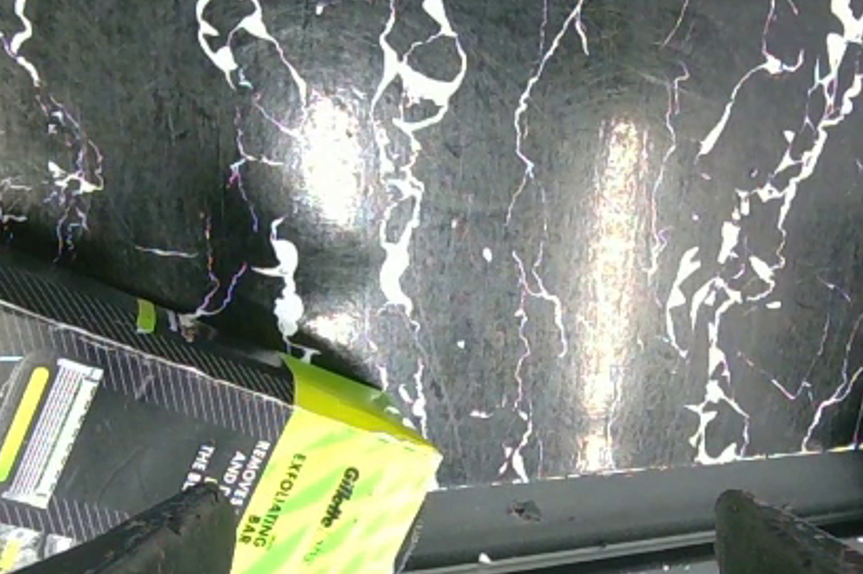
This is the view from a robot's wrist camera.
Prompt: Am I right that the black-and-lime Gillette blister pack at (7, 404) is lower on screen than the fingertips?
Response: No.

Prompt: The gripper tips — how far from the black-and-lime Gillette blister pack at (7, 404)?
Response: 10.7 cm, roughly.

